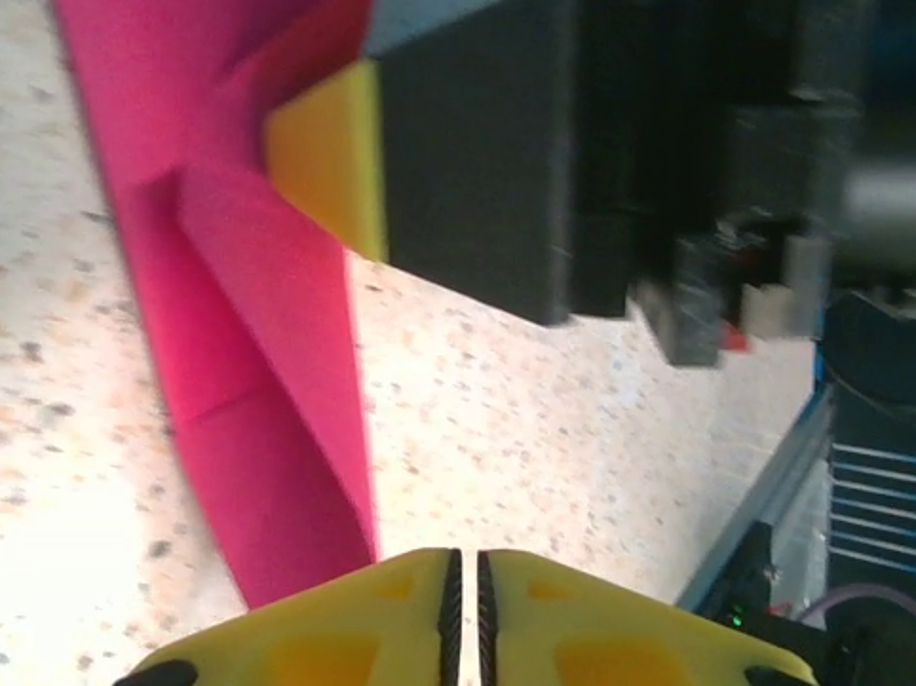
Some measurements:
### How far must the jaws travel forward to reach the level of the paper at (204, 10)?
Roughly 0.087 m.

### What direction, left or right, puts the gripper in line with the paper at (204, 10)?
I'm going with left.

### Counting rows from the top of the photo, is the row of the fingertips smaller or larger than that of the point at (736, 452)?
The row number is larger for the fingertips.

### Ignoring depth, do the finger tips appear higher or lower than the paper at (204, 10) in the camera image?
In the camera image, the finger tips appear lower than the paper at (204, 10).

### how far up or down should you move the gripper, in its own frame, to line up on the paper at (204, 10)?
Shift 0.060 m up.

